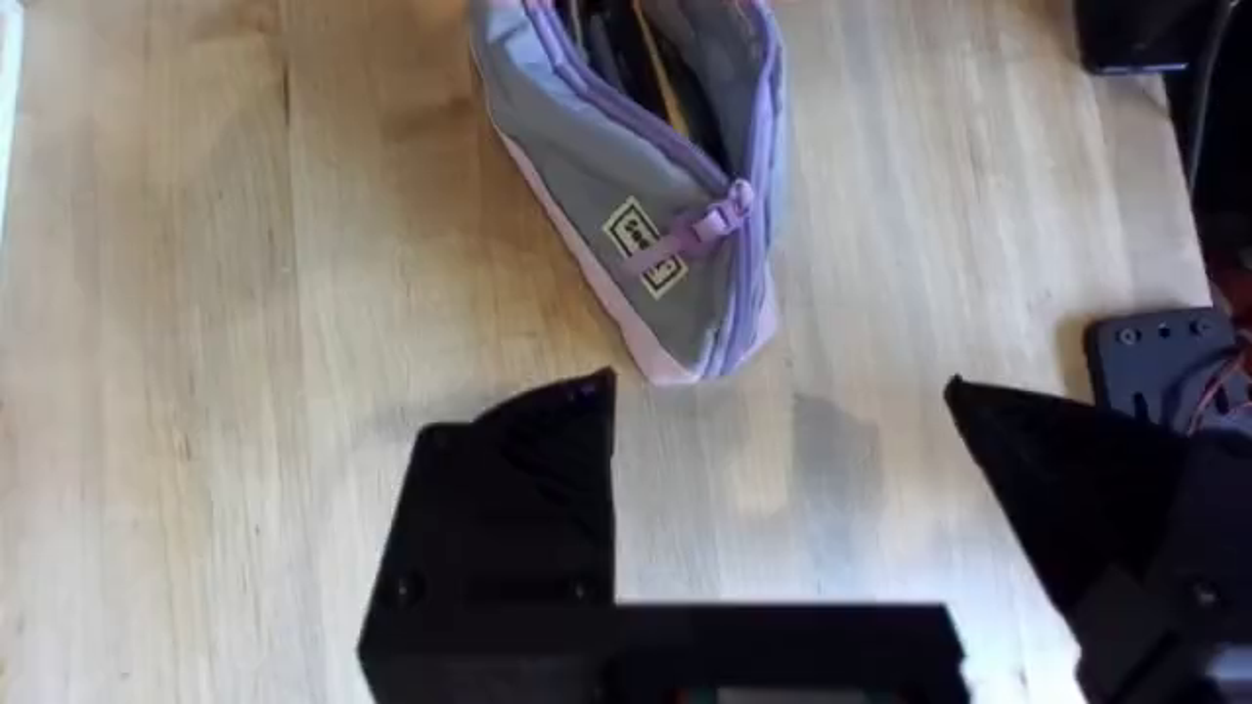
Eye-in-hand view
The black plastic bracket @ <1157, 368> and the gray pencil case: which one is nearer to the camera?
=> the gray pencil case
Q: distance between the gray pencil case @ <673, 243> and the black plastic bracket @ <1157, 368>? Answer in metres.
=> 0.254 m
